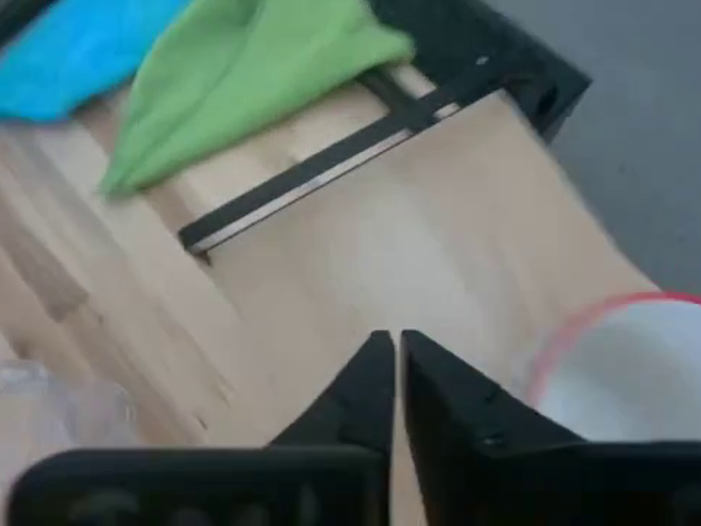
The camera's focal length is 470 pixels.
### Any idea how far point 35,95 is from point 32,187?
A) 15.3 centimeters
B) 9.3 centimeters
B

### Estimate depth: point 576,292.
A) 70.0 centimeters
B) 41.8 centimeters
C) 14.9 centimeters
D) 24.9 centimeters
D

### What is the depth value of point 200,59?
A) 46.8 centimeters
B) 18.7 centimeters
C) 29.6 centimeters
A

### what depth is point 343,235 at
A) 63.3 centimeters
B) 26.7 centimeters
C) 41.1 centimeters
B

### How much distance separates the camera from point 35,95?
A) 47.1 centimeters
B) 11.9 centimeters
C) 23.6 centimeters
A

